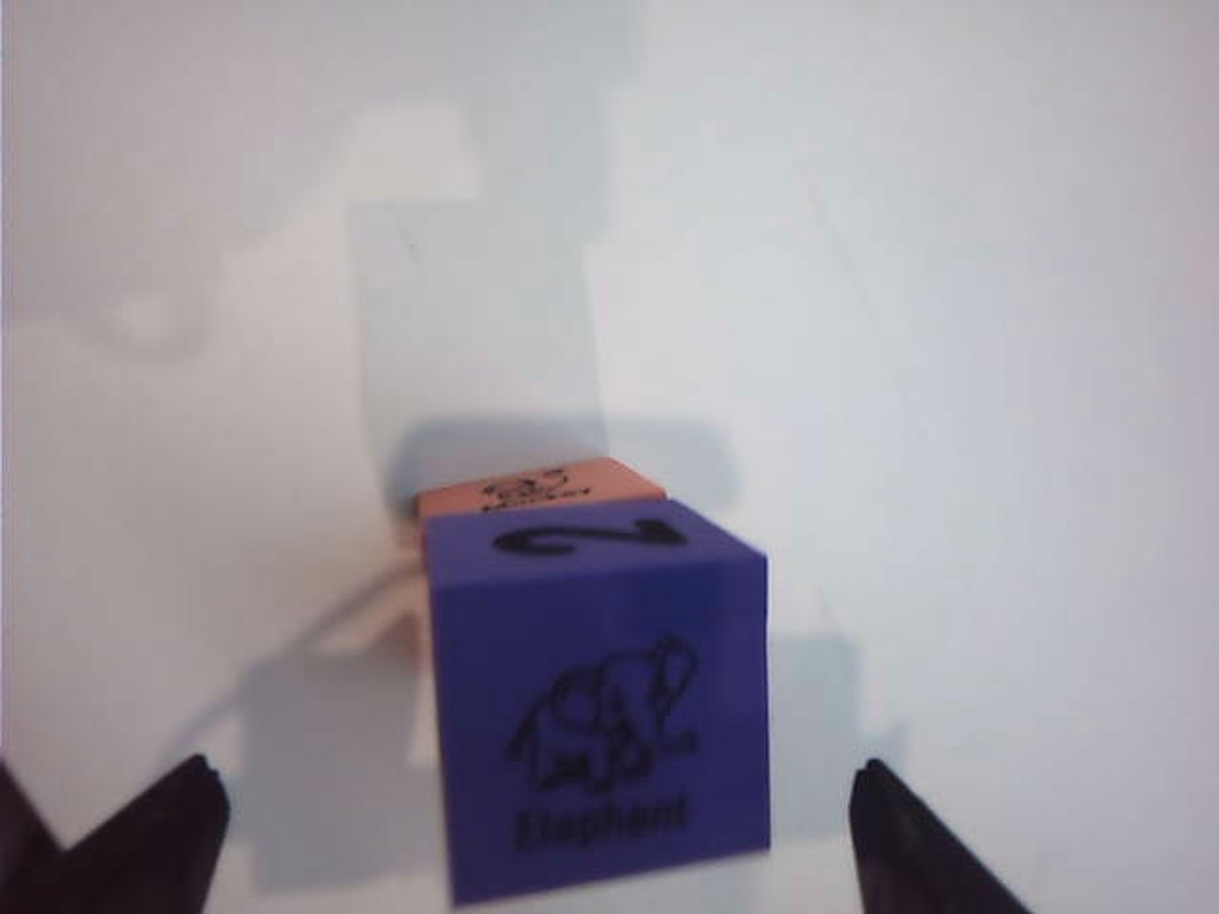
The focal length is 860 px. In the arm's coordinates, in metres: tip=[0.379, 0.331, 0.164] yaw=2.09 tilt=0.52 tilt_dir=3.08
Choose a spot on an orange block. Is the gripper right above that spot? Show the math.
Orange block: pixel (539, 492)
Going straight down, the gripper lands at: (502, 697)
Error right in the image ~ 0.019 m
Error up in the image ~ 0.017 m
Image right, in the arm's axes = (cos(yaw), sin(yaw)) = (cos(2.09), sin(2.09)) = (-0.496, 0.868)
Image up, in the arm's axes = (-sin(yaw), cos(yaw)) = (-0.868, -0.496)
Move = error right * image right + error up * image up = 0.019 * (-0.496, 0.868) + 0.017 * (-0.868, -0.496) = (-0.024, 0.008) m
New position = tip + move = (0.379, 0.331) + (-0.024, 0.008) = (0.355, 0.339) m
Length of the move = sqrt((-0.024)**2 + 0.008**2) = 0.025 m
Lined up (within 0.02 m)? 0.025 >= 0.02, so no
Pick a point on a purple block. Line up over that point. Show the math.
Purple block: pixel (600, 697)
Going straight down, the gripper lands at: (502, 697)
Error right in the image ~ 0.014 m
Error up in the image ~ -0.001 m
Image right, in the arm's axes = (cos(yaw), sin(yaw)) = (cos(2.09), sin(2.09)) = (-0.496, 0.868)
Image up, in the arm's axes = (-sin(yaw), cos(yaw)) = (-0.868, -0.496)
Move = error right * image right + error up * image up = 0.014 * (-0.496, 0.868) + (-0.001) * (-0.868, -0.496) = (-0.006, 0.013) m
New position = tip + move = (0.379, 0.331) + (-0.006, 0.013) = (0.373, 0.344) m
Length of the move = sqrt((-0.006)**2 + 0.013**2) = 0.014 m
Lined up already (within 0.02 m)? 0.014 < 0.02, so yes
